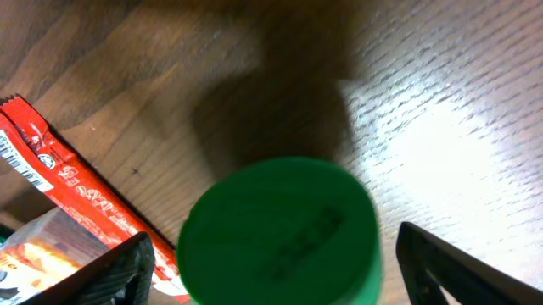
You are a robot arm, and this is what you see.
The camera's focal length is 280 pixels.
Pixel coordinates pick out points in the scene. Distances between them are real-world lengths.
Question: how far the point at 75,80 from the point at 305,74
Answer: About 3.5 inches.

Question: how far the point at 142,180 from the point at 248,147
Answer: About 2.3 inches.

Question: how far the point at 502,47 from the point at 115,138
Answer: About 5.8 inches.

